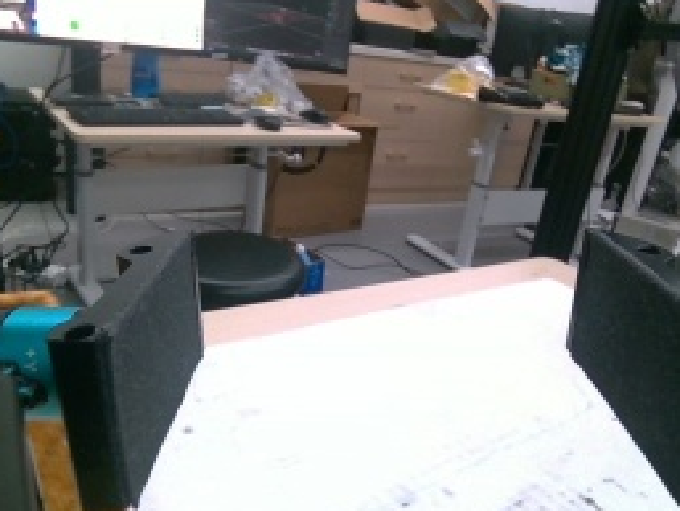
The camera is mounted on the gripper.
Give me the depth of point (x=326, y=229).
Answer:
2.68 m
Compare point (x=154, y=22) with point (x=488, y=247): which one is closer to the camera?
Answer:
point (x=154, y=22)
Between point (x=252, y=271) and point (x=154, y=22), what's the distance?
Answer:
0.84 m
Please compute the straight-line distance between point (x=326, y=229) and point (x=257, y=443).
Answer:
2.32 m
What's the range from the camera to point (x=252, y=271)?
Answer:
1.19 m
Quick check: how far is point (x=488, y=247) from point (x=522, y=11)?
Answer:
1.29 m
